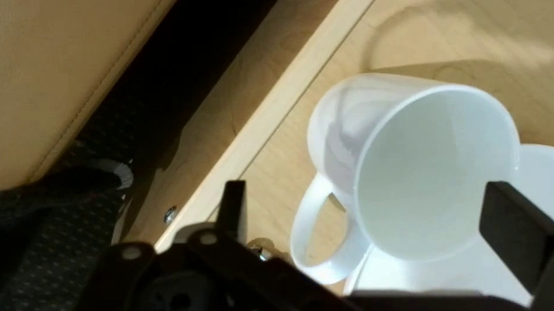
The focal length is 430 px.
Prompt: Please report the distance between the lens and the point at (203, 242).
Response: The camera is separated from the point at (203, 242) by 11.4 centimeters.

Prompt: From the camera, how far is the point at (470, 93)?
Response: The point at (470, 93) has a depth from the camera of 19.6 centimeters.

Prompt: Depth of the point at (32, 95) from the viewer?
Response: From the viewpoint of this photo, the point at (32, 95) is 28.6 centimeters away.

Prompt: Tell me how far into the scene the point at (307, 144) sits, measured from the camera.
Response: The camera is separated from the point at (307, 144) by 29.3 centimeters.

Prompt: How far away does the point at (344, 189) sit from the point where this was shot?
Response: From the viewpoint of this photo, the point at (344, 189) is 21.1 centimeters away.

Prompt: Which of these two is further from the camera: the point at (496, 120), the point at (84, 36)?
Response: Between the point at (84, 36) and the point at (496, 120), the one that lies farther from the camera is the point at (84, 36).

Prompt: Find the real distance, not the image one, between the point at (307, 144) and the point at (32, 95).
Response: A straight line from the point at (307, 144) to the point at (32, 95) would be 18.2 centimeters long.

Prompt: Quick check: how far is the point at (470, 93) from the point at (203, 242)?
Response: A string stretched from the point at (470, 93) to the point at (203, 242) would measure 14.5 centimeters.

